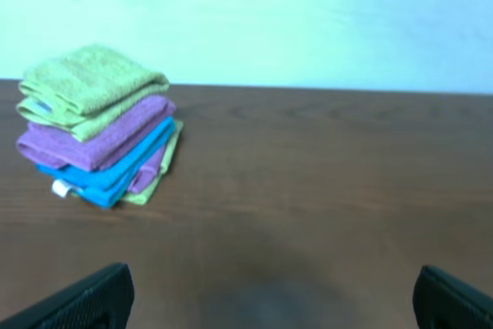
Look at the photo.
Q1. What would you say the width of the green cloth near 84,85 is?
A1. 14.3 cm

